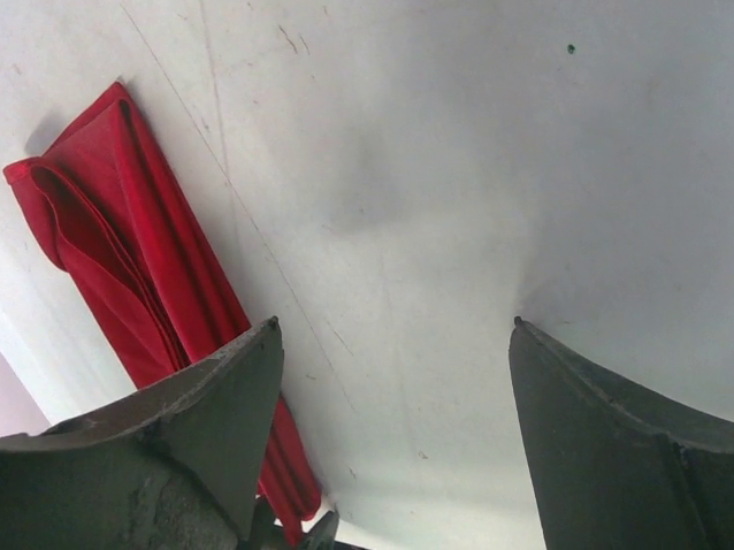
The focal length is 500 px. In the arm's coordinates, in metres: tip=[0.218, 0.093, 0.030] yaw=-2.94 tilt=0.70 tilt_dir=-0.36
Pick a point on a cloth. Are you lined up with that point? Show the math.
Cloth: at (111, 219)
Going straight down, the gripper lands at: (434, 297)
Error right in the image ≈ -0.198 m
Error up in the image ≈ -0.021 m (measured in the arm's xy plane; from this camera angle, the point appears above the landing spot)
Image right, in the arm's axes = (cos(yaw), sin(yaw)) = (cos(-2.94), sin(-2.94)) = (-0.980, -0.200)
Image up, in the arm's axes = (-sin(yaw), cos(yaw)) = (0.200, -0.980)
Move = error right * image right + error up * image up = -0.198 * (-0.980, -0.200) + (-0.021) * (0.200, -0.980) = (0.190, 0.060) m
Target = tip + move = (0.218, 0.093) + (0.190, 0.060) = (0.408, 0.153) m
Distance to move = sqrt(0.190^2 + 0.060^2) = 0.199 m
Lined up (within 0.02 m)? 0.199 >= 0.02, so no
